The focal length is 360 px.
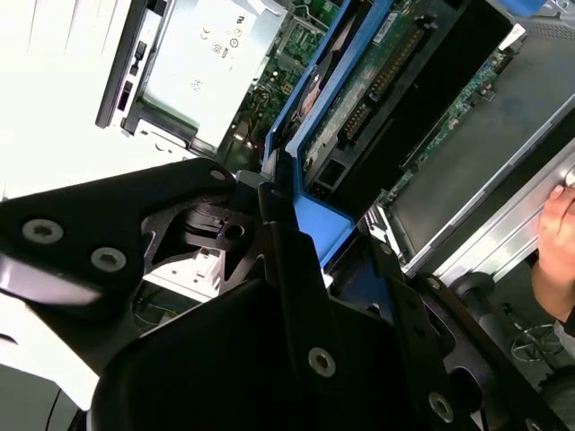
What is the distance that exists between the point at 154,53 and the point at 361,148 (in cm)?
22.6

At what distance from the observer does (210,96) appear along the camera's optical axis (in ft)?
0.986

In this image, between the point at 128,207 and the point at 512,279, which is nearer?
the point at 128,207

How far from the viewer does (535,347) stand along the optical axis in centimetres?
173.7

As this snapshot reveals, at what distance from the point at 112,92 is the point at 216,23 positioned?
101mm

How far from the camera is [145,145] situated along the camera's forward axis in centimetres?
30.8

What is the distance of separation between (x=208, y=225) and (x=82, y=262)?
45mm

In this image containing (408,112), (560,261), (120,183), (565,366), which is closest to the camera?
(120,183)

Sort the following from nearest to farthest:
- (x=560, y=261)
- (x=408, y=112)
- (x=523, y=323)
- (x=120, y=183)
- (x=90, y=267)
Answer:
(x=90, y=267)
(x=120, y=183)
(x=408, y=112)
(x=560, y=261)
(x=523, y=323)

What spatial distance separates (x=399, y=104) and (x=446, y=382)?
8.5cm

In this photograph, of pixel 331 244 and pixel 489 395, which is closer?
pixel 489 395

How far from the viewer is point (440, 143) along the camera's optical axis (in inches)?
18.33

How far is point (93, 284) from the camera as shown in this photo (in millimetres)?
63

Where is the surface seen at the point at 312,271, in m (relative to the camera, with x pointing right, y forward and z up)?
(0.006, 0.088, -0.014)

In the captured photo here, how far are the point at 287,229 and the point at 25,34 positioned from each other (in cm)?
50.0

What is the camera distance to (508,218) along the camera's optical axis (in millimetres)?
549

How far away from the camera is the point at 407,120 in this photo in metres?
0.122

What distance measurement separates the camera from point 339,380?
65 mm

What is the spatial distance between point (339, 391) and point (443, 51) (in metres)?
0.103

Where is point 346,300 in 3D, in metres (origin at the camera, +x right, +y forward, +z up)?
(0.021, 0.122, -0.030)

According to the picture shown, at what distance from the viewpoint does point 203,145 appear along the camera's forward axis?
1.059 ft

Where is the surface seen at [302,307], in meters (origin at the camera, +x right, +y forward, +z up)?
(0.003, 0.076, -0.020)

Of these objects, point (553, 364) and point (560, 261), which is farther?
point (553, 364)
